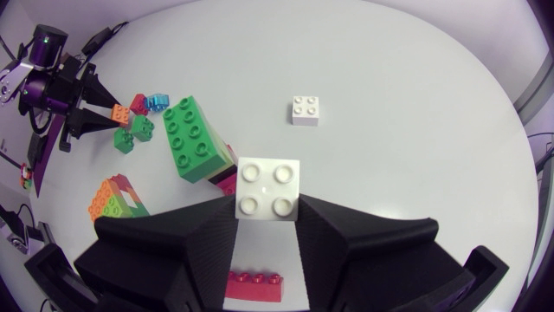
The camera sees the white square brick at column 269, row 185 at a depth of 10cm.
The segment joining the point at column 277, row 204 and the white square brick at column 269, row 185 has a length of 1cm.
The depth of the point at column 270, row 99 is 27cm.
The estimated depth of the point at column 275, row 44 from the camera is 32cm.
